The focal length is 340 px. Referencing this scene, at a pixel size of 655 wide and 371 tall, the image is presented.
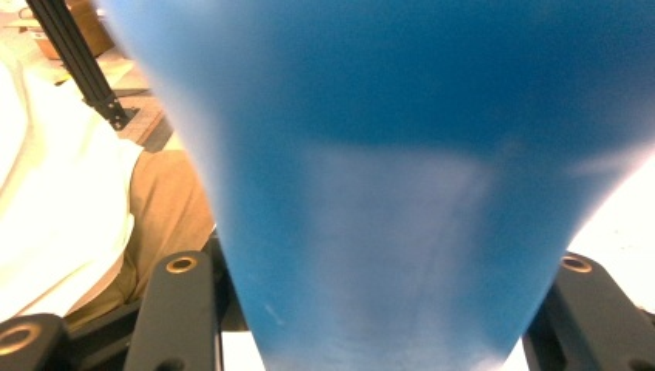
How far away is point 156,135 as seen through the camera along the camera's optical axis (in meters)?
1.397

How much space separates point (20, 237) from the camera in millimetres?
256

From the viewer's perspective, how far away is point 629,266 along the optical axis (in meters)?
0.174

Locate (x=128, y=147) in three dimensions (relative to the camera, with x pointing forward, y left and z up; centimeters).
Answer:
(38.4, 22.7, 4.3)

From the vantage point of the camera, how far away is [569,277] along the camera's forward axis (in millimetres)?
70

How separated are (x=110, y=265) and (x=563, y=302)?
0.322 metres

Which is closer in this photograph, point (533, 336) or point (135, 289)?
point (533, 336)

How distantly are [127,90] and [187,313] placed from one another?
193.8cm

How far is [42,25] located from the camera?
1.195 m

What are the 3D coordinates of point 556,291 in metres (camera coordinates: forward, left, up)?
(0.067, -0.046, -0.021)

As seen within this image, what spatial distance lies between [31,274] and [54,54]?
234.2 cm

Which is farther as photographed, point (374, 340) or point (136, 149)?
point (136, 149)

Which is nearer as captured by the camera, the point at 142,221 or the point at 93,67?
the point at 142,221

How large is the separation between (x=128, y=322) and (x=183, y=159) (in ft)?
1.148

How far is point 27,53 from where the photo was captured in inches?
81.33

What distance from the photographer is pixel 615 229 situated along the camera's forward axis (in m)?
0.192

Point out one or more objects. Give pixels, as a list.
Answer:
- bottle [386, 192]

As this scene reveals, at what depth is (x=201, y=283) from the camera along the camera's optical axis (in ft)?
0.226
